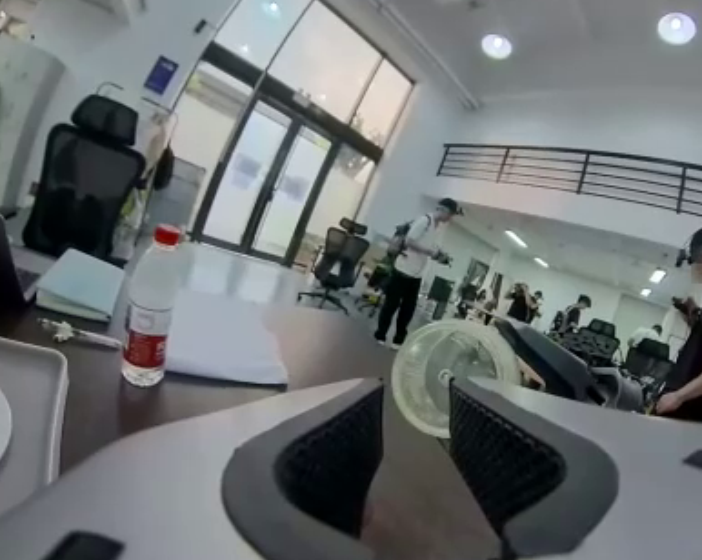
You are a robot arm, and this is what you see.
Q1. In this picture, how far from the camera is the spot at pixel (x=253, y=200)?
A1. 4059 millimeters

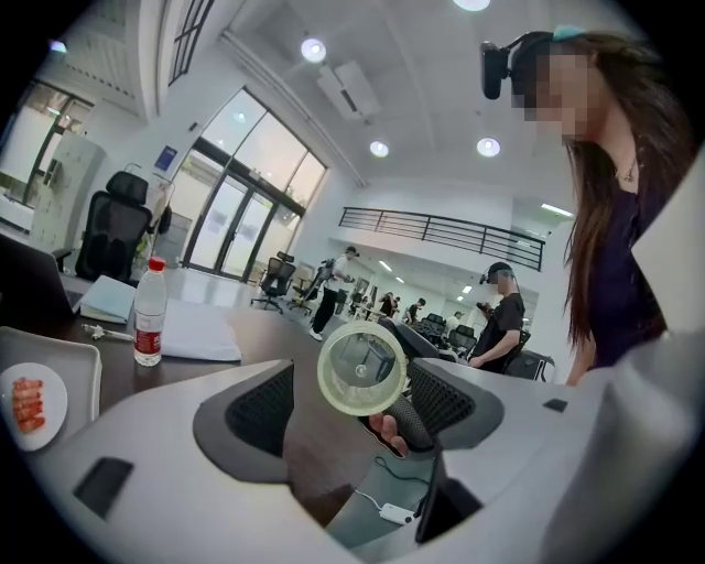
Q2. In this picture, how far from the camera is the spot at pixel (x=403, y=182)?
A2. 4765 millimeters

